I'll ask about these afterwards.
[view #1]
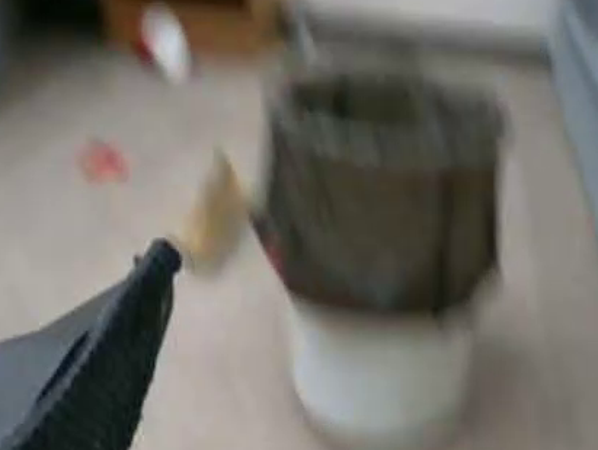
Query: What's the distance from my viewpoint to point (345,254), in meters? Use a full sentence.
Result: Seen from the camera, point (345,254) lies at a depth of 0.64 meters.
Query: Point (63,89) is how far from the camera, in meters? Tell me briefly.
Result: The scene depth at point (63,89) is 1.62 meters.
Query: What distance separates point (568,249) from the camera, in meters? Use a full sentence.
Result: The estimated depth of point (568,249) from the camera is 1.08 meters.
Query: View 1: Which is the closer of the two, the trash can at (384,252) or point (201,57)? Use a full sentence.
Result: Checking the trash can at (384,252) against point (201,57), the one with less depth is the trash can at (384,252).
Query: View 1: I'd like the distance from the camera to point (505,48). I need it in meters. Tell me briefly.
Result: Point (505,48) sits 1.99 meters from the camera.
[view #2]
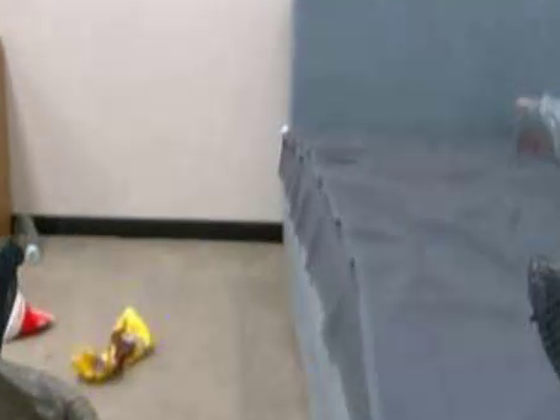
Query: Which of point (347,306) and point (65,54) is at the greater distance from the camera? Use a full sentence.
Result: In terms of distance to the camera, between point (347,306) and point (65,54) the larger belongs to point (65,54).
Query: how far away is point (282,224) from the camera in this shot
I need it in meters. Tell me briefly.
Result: Point (282,224) appears at a camera distance of 1.74 meters.
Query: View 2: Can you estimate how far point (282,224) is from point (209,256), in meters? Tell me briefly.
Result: distance from point (209,256) to point (282,224) is roughly 0.24 meters
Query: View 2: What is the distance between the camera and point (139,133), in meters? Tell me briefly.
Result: The distance from the camera to point (139,133) is 1.63 meters.
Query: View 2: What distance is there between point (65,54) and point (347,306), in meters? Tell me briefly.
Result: Point (65,54) and point (347,306) sit about 1.27 meters from each other.
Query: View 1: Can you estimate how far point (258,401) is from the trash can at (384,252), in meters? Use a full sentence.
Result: Going straight from the trash can at (384,252) to point (258,401) covers 0.22 meters.
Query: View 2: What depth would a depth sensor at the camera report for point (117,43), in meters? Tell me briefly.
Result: Point (117,43) has a depth from the camera of 1.58 meters.
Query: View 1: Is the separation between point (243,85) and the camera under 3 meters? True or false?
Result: True
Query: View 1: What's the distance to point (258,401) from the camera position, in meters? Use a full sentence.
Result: From where the picture was taken, point (258,401) is about 0.78 meters away.
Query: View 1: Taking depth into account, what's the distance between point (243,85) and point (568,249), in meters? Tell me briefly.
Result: Straight-line distance, point (243,85) to point (568,249): 0.88 meters.
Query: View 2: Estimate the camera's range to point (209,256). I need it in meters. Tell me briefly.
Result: Measured from the camera, point (209,256) is 1.60 meters away.
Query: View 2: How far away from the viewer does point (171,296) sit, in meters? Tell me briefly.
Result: The distance from the camera to point (171,296) is 1.35 meters.
